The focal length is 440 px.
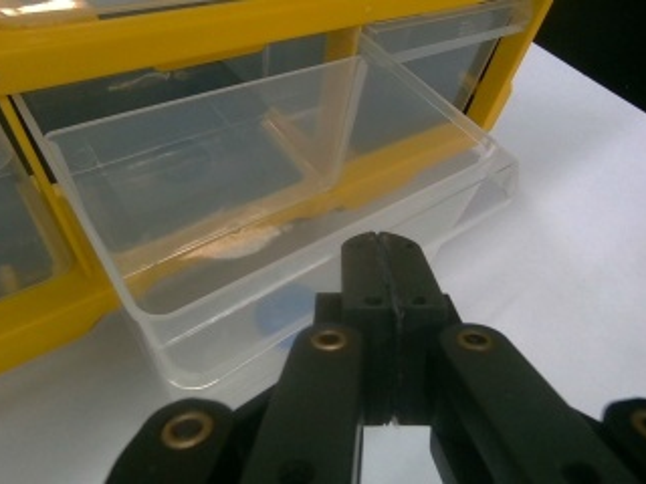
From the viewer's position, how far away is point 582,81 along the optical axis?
1.298 feet

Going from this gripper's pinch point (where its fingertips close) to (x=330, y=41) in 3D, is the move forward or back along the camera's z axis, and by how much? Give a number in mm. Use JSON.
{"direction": "forward", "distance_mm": 59}

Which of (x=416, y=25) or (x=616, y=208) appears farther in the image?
(x=616, y=208)

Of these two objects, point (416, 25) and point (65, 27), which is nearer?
point (65, 27)

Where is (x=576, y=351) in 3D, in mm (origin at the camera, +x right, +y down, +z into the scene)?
(128, 56, 216)

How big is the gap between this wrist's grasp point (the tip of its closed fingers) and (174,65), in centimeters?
8.8

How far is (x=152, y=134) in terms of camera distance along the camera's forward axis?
0.13m

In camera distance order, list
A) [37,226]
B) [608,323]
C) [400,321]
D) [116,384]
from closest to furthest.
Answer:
[400,321] → [37,226] → [116,384] → [608,323]

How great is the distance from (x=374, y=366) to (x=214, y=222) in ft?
0.47

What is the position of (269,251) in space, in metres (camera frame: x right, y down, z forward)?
(-0.027, 0.005, 0.220)

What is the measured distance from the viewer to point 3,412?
0.16m

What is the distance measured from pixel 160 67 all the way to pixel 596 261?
255 mm

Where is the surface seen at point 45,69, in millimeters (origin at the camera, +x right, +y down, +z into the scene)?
(-71, -44, 112)

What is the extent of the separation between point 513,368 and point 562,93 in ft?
1.28

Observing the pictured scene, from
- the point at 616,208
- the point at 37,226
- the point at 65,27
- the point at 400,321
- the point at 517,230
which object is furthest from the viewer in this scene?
the point at 616,208

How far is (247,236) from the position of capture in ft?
0.72

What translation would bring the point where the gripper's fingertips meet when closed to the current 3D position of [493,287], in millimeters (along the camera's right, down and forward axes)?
(79, 18, 121)

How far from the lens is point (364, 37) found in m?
0.17

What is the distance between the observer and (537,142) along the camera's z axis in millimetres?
324

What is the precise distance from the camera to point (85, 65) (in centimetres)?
11.7

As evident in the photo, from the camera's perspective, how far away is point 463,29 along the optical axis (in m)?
0.20

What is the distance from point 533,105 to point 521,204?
5.01 inches

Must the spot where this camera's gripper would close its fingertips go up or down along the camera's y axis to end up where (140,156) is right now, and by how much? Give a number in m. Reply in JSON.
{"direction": "up", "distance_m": 0.032}

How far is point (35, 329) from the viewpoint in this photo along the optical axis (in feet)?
0.54

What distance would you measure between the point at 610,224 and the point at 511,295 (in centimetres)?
10.6

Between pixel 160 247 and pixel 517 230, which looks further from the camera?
pixel 517 230

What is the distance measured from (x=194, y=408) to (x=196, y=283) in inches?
5.68
